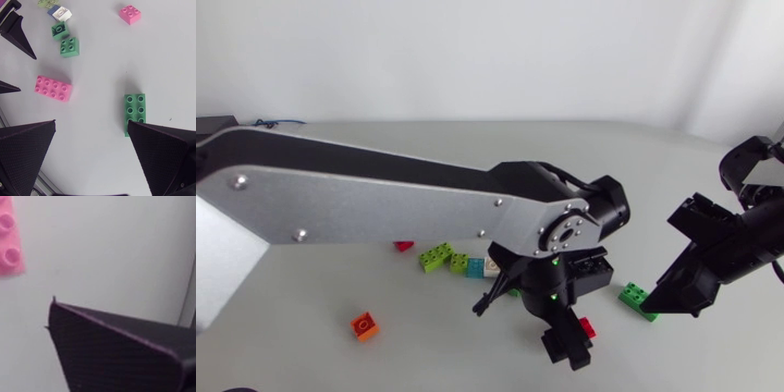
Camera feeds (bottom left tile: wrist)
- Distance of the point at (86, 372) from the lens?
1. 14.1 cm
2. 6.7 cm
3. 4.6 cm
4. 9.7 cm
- 4
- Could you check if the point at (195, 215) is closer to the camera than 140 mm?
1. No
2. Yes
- 1
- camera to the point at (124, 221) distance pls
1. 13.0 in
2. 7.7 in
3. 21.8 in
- 2
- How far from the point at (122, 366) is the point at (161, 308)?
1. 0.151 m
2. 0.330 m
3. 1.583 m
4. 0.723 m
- 1
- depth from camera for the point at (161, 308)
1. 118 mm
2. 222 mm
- 2
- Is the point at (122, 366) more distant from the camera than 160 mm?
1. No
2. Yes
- 1
